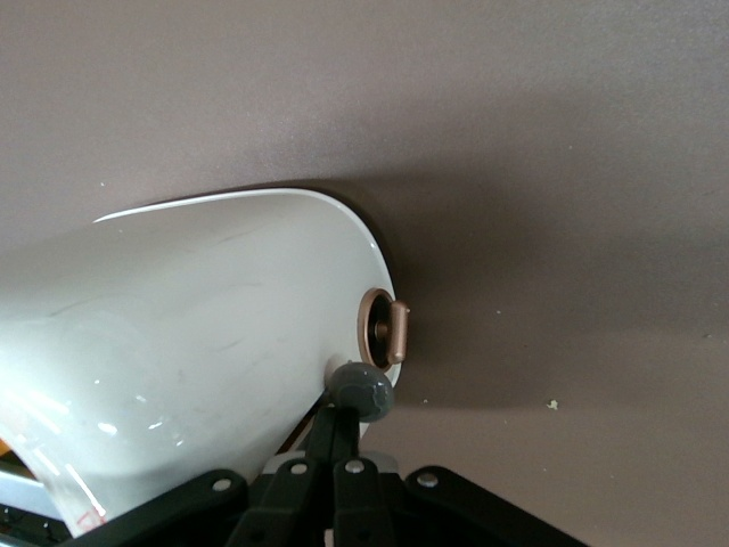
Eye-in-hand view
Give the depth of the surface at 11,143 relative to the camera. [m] The surface at 11,143 sits about 0.316 m away.
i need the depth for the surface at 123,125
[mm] That's 272 mm.
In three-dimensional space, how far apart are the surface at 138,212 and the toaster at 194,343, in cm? I'd say 19.8 cm.
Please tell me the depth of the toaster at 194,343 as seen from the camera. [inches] About 4.9 in from the camera.
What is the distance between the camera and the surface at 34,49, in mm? Its depth is about 275 mm.
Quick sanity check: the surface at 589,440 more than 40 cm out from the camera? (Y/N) N
